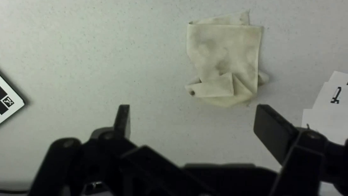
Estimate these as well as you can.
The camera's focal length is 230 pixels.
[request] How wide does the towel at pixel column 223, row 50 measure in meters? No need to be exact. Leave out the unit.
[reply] 0.14
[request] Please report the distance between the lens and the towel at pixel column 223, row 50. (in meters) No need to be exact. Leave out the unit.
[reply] 0.49
